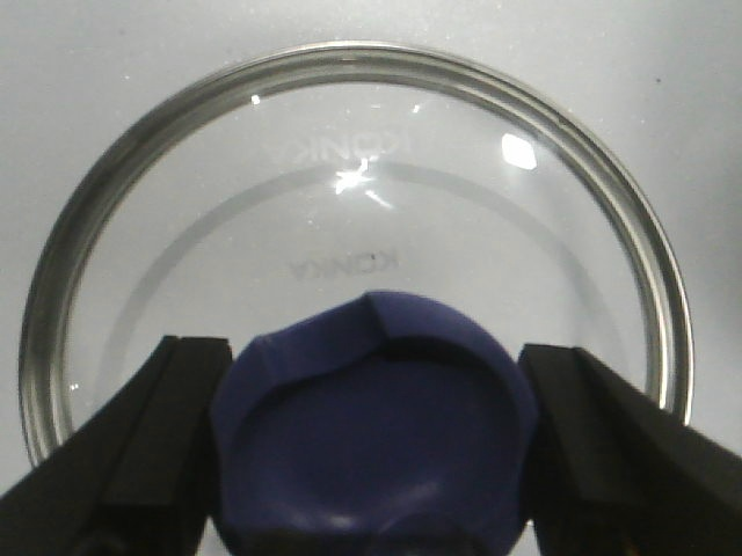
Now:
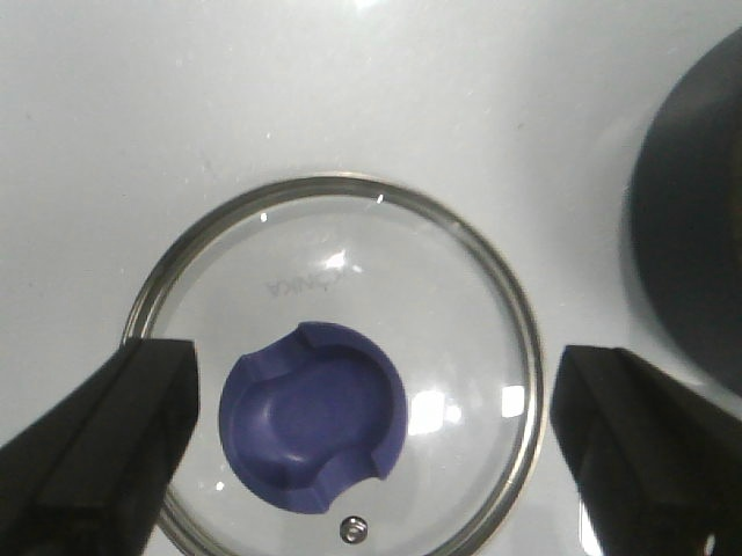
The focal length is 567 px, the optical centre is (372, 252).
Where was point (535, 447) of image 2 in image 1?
hidden
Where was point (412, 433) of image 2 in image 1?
hidden
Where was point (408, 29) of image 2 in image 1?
out of view
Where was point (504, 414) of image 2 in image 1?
hidden
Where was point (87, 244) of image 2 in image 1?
[54, 146]
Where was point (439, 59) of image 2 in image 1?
out of view
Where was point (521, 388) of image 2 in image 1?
hidden
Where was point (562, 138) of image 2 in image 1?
[718, 95]
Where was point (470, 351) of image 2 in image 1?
hidden
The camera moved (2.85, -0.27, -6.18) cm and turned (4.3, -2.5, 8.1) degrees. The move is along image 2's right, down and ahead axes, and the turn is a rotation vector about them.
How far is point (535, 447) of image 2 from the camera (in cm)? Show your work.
Match in image 1: hidden, so can't triangulate
Estimated depth ~ 23.3 cm
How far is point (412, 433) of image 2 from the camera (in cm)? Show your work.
Match in image 1: hidden, so can't triangulate
Estimated depth ~ 23.7 cm
